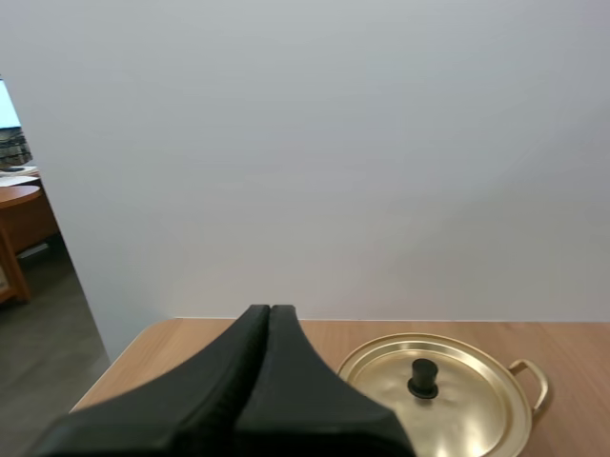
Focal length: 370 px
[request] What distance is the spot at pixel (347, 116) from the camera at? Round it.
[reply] Around 46 centimeters.
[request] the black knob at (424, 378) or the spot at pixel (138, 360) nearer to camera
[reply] The black knob at (424, 378).
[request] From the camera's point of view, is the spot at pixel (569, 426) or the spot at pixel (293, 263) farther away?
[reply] The spot at pixel (293, 263).
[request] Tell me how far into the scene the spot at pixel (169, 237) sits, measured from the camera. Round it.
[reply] Around 55 centimeters.
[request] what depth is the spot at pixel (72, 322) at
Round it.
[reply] Around 200 centimeters.
